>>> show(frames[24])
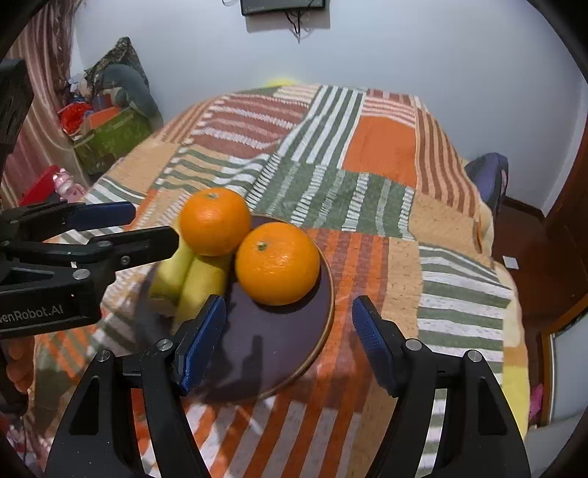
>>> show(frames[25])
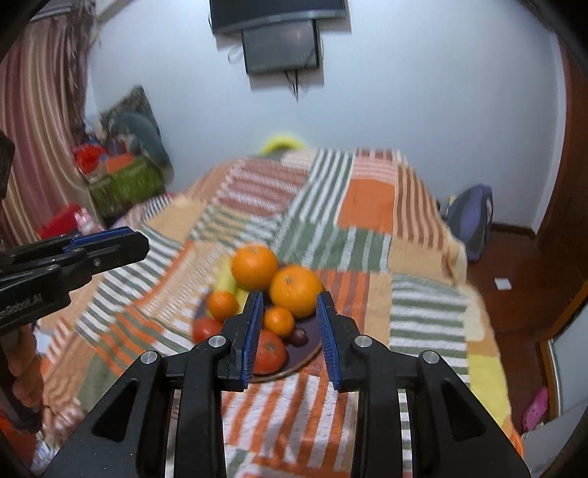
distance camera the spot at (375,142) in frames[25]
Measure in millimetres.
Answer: 1143
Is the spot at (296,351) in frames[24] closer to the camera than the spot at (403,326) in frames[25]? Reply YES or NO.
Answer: YES.
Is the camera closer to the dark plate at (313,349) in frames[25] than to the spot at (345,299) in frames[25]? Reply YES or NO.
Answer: YES.
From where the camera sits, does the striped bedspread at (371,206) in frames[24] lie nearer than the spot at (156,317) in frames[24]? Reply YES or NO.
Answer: NO.
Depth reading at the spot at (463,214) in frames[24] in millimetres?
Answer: 273
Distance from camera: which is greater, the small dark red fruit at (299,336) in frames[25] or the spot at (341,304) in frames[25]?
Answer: spot at (341,304) in frames[25]
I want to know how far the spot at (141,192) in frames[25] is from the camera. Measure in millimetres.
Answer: 1328
